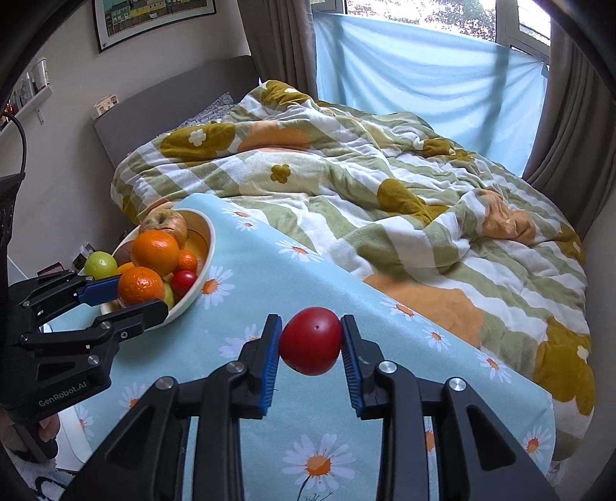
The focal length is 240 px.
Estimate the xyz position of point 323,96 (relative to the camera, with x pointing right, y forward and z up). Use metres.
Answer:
(0.099, 1.262, 1.091)

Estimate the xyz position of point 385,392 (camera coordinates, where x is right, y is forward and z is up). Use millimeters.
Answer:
(25, 67, -43)

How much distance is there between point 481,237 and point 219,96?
1.52 meters

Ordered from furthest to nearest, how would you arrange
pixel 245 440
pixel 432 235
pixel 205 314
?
pixel 432 235
pixel 205 314
pixel 245 440

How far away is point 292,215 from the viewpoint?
54.3cm

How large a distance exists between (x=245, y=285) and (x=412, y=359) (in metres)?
0.20

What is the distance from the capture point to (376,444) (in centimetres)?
15.7

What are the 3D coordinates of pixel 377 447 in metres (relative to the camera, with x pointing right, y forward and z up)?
(0.061, 0.155, -0.161)

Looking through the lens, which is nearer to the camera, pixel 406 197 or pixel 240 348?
pixel 240 348

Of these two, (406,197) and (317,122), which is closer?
(406,197)

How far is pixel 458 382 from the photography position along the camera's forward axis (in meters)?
0.06

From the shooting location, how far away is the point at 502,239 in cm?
50.1

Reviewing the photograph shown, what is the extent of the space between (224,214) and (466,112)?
1.27m

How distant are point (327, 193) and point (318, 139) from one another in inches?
10.96

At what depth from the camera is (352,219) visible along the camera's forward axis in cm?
57.6

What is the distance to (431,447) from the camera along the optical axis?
0.14 m

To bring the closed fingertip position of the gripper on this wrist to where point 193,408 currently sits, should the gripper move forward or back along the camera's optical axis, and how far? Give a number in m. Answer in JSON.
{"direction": "back", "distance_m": 0.069}

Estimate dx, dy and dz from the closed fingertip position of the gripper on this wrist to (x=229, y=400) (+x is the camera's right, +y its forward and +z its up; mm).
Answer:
(-25, -69, -5)

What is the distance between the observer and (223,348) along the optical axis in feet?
0.74

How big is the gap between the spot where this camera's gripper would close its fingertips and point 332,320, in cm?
2.3

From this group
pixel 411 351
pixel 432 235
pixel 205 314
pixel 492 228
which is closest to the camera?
pixel 411 351

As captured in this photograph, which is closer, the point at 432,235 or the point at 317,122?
the point at 432,235

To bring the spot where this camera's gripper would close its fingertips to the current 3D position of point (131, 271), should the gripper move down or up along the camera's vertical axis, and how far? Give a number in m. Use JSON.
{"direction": "up", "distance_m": 0.031}

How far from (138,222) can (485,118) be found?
171.4cm

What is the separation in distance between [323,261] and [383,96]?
4.238ft

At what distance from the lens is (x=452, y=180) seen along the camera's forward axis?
64.9 cm

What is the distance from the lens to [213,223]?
1.128 feet
